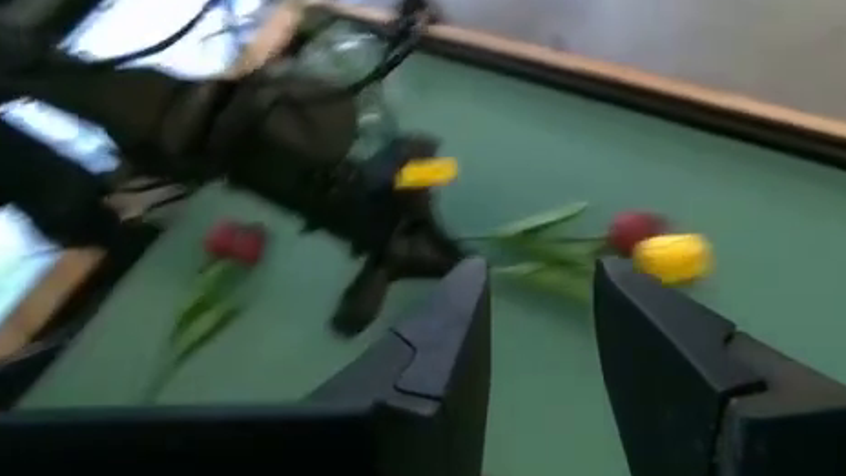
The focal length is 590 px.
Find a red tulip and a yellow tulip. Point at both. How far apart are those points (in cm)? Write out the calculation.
Red tulip: at (639, 225), depth ≈ 45.5 cm
Yellow tulip: at (427, 172), depth ≈ 42.1 cm
Difference across the image ≈ 16.3 cm
Depth difference = 45.5 - 42.1 = 3.4 cm
Distance = √(difference across the image² + depth difference²) = √(16.3² + 3.4²) = 16.7 cm
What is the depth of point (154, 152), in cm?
38.9
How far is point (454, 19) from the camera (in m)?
2.168
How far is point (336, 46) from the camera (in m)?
0.622
